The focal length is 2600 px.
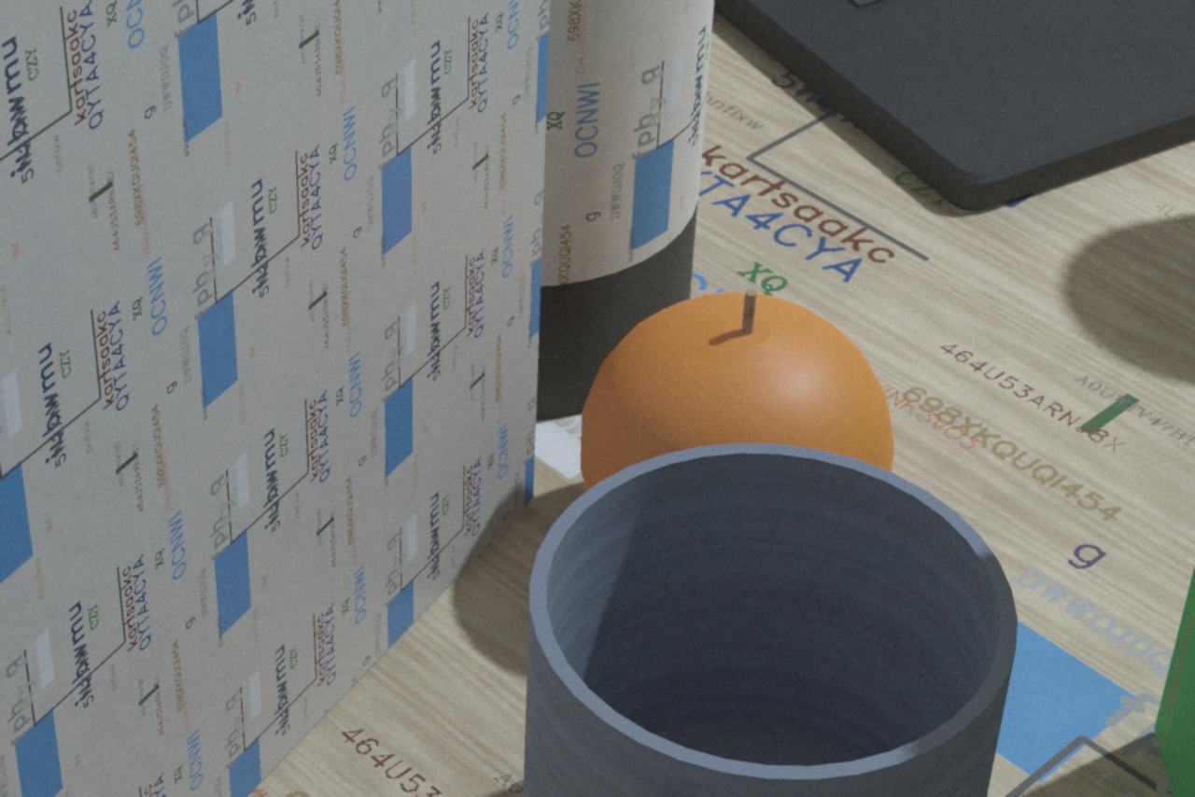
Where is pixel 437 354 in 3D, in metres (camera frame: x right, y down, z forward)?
(-0.033, -0.009, 0.528)

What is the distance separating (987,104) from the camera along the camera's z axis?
28.27 inches

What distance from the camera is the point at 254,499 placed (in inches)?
19.00

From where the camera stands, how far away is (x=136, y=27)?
398 millimetres

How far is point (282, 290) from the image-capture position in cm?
46.5

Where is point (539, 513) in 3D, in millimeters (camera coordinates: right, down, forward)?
(-13, 26, 595)

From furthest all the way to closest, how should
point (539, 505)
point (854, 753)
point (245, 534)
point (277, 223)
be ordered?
1. point (539, 505)
2. point (854, 753)
3. point (245, 534)
4. point (277, 223)

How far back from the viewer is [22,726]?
1.443 feet

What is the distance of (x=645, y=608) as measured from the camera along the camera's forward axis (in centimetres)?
51.2

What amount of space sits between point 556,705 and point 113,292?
105 millimetres

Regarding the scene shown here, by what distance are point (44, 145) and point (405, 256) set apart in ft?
0.403

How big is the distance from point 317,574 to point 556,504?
0.310 ft

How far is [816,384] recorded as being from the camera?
54.2cm

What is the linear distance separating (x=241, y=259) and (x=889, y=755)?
13.9 cm

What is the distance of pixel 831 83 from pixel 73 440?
0.355 meters

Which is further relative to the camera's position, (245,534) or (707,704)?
(707,704)

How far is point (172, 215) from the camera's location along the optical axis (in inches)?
16.72

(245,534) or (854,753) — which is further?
(854,753)

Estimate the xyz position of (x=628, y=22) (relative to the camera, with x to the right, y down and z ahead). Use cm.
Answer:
(0.7, -8.1, 56.0)

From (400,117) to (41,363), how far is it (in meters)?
0.101

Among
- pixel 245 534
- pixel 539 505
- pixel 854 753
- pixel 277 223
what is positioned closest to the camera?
pixel 277 223

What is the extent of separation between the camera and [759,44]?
2.480ft
